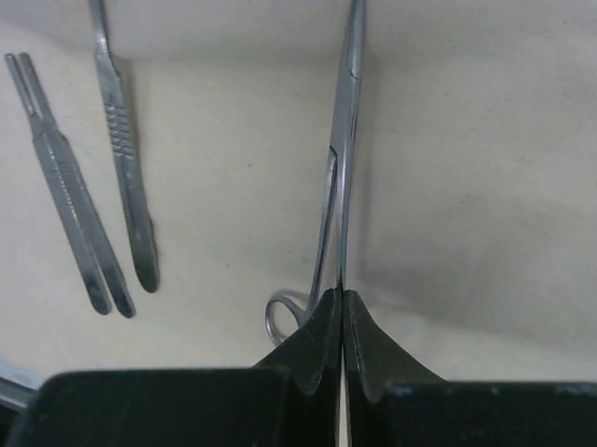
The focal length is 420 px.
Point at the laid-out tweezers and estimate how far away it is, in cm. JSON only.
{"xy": [92, 249], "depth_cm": 20.4}
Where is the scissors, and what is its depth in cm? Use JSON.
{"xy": [346, 107], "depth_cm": 13.7}
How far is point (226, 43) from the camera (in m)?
0.14
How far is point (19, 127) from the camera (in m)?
0.18
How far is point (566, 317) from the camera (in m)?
0.15
